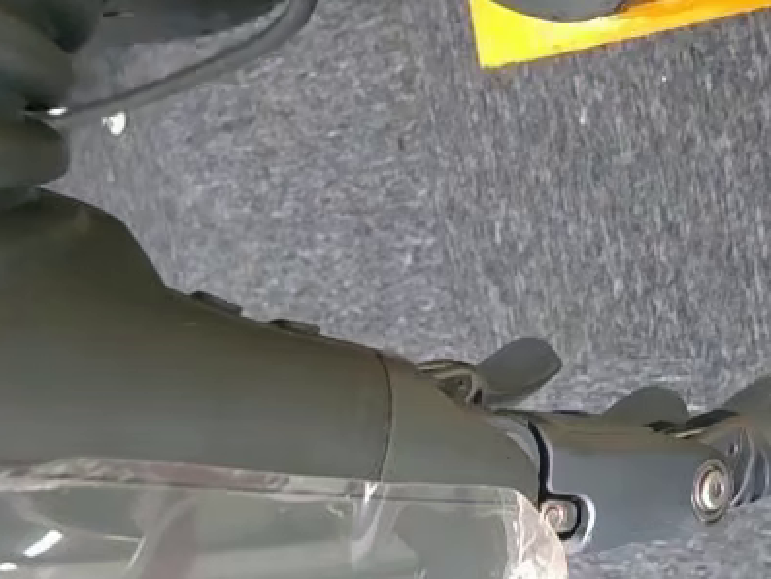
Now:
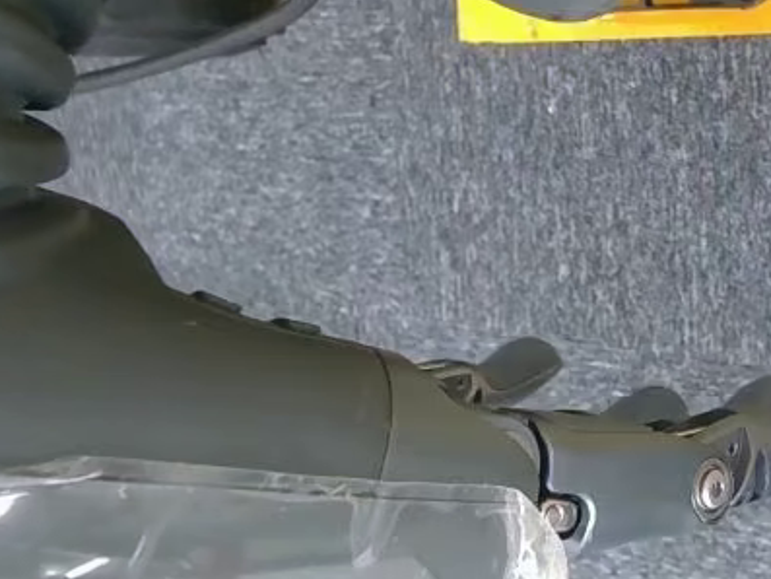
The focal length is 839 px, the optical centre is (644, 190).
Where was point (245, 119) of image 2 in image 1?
[277, 185]
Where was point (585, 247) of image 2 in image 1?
[637, 257]
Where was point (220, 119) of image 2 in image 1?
[252, 189]
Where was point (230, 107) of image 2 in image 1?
[260, 176]
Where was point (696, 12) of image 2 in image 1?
out of view
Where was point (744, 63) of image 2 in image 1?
out of view
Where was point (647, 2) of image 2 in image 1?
out of view
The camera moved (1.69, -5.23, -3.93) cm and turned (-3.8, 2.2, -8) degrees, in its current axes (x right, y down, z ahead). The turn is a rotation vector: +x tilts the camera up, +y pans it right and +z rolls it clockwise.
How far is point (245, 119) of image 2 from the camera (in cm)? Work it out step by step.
In image 1: (277, 185)
Lens distortion: small
Corrected for the turn = (277, 185) rotated by (3.8, -2.2, 8) degrees = (245, 74)
Parallax in y = 74 − 119 = -45 px
Pixels from centre = 74 − 190 = -116 px
Depth = (focal length × move down − pixels from centre × move ahead) ÷ parallax = (839 × (-5.23) − (-116) × (-3.93)) ÷ (-45) = (-4387.97 − 455.88) ÷ (-45) = -4843.85 ÷ (-45) = 107.6 cm
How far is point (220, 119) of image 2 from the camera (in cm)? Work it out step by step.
In image 1: (252, 189)
Lens distortion: small
Corrected for the turn = (252, 189) rotated by (3.8, -2.2, 8) degrees = (218, 75)
Parallax in y = 75 − 119 = -44 px
Pixels from centre = 75 − 190 = -115 px
Depth = (focal length × move down − pixels from centre × move ahead) ÷ parallax = (839 × (-5.23) − (-115) × (-3.93)) ÷ (-44) = (-4387.97 − 451.95) ÷ (-44) = -4839.92 ÷ (-44) = 110.0 cm
